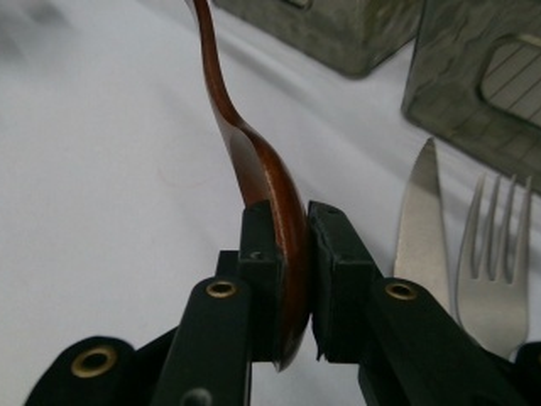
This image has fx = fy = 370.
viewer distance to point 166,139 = 209 millimetres
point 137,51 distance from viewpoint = 261 millimetres
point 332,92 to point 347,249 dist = 154 millimetres
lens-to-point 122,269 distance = 168 millimetres
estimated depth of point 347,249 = 76 millimetres
